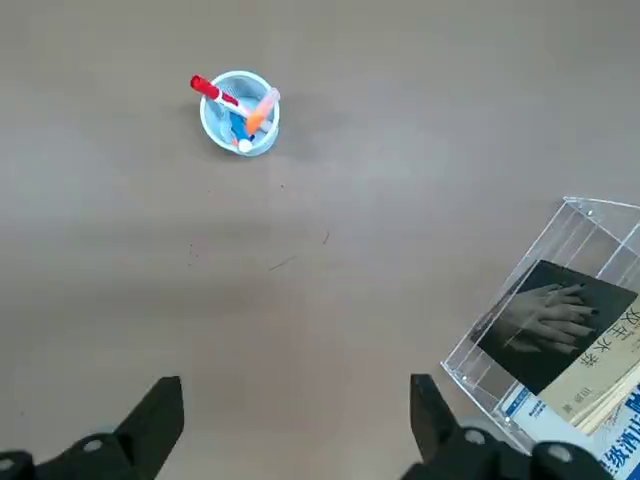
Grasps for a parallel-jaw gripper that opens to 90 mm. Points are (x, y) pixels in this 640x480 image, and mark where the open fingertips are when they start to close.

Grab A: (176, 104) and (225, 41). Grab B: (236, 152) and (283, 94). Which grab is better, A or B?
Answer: B

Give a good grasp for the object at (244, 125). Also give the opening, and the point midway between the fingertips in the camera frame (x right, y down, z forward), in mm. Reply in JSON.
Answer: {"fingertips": [[211, 114], [264, 69]], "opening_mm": 81, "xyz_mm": [-98, -176, 453]}

